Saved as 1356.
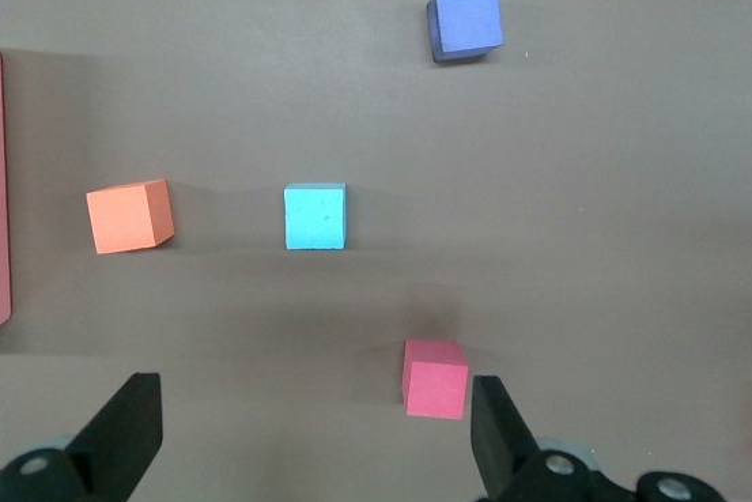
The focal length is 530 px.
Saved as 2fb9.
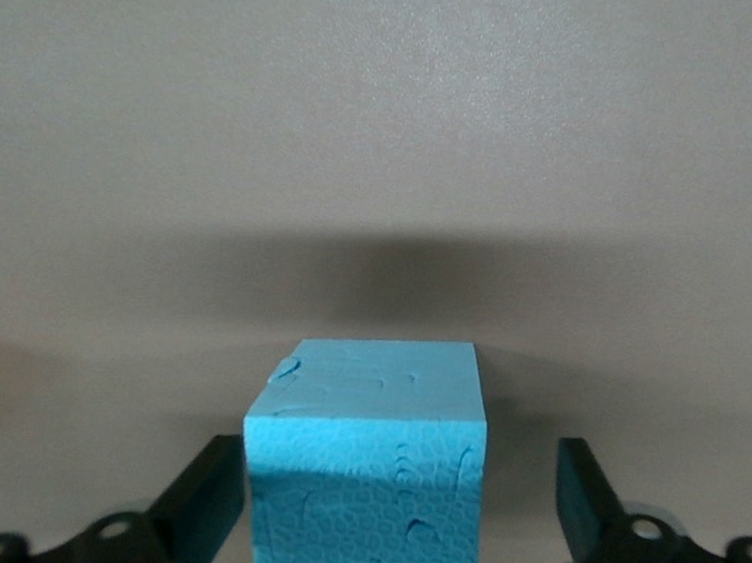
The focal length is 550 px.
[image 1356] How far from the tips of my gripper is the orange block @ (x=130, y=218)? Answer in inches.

About 16 inches.

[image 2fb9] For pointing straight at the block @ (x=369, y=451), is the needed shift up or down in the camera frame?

Up.

